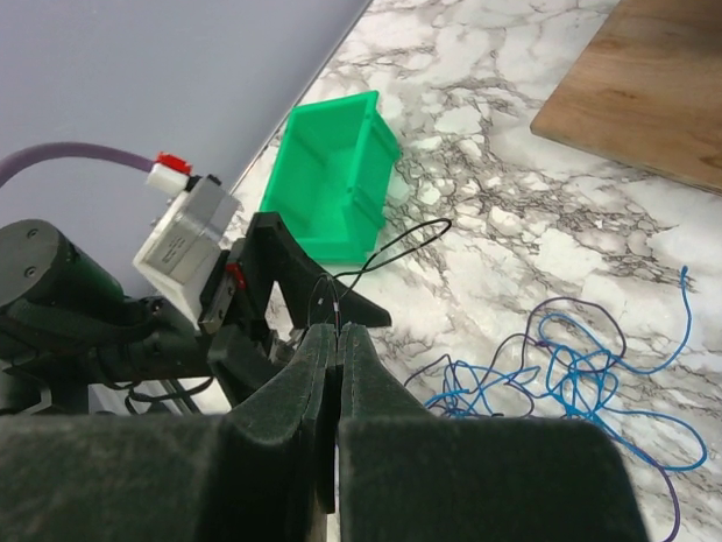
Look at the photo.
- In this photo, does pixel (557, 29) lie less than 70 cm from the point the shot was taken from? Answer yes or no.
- Yes
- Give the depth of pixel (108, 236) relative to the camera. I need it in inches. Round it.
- 25 in
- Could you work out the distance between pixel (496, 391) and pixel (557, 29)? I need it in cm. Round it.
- 40 cm
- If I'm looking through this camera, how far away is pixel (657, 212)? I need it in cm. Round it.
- 38 cm
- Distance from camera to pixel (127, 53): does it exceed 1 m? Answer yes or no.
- No
